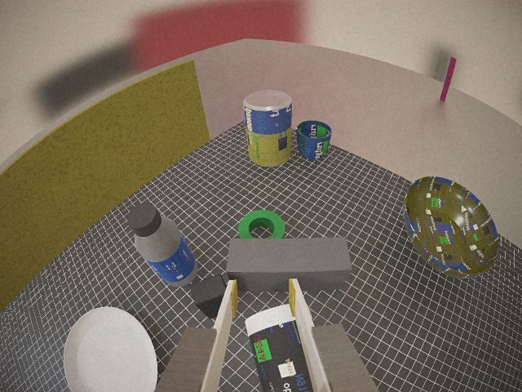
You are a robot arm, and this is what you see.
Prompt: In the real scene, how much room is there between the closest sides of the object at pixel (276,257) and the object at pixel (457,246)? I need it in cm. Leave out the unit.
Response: 8.7

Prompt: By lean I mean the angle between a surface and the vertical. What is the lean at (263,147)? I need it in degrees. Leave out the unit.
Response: 0

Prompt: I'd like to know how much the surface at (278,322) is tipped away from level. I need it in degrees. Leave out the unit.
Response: 4

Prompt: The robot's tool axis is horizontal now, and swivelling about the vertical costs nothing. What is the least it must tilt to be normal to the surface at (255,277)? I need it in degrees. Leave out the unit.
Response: 0

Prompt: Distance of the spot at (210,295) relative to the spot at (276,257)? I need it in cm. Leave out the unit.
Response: 7.0

